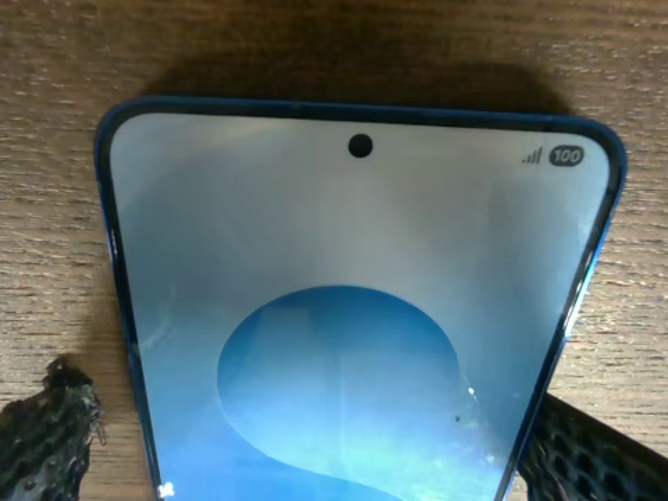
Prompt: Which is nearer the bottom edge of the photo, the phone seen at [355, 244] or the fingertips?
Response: the fingertips

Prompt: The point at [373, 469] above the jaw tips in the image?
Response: no

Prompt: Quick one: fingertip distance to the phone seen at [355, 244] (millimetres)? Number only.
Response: 44

